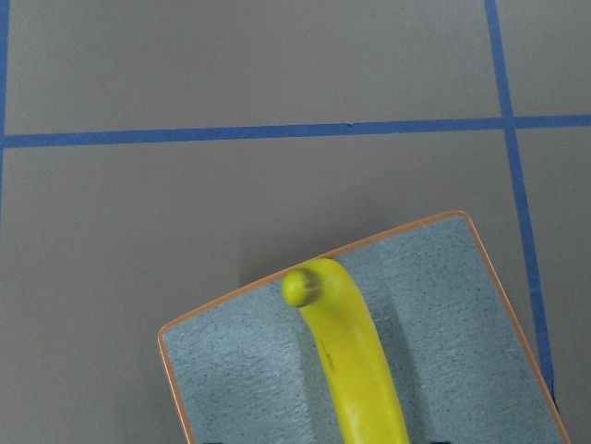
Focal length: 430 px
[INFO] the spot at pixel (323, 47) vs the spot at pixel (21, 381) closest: The spot at pixel (21, 381)
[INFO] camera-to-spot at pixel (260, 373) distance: 26.2 centimetres
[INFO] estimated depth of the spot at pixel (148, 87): 33.9 centimetres
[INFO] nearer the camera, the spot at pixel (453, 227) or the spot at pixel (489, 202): The spot at pixel (453, 227)
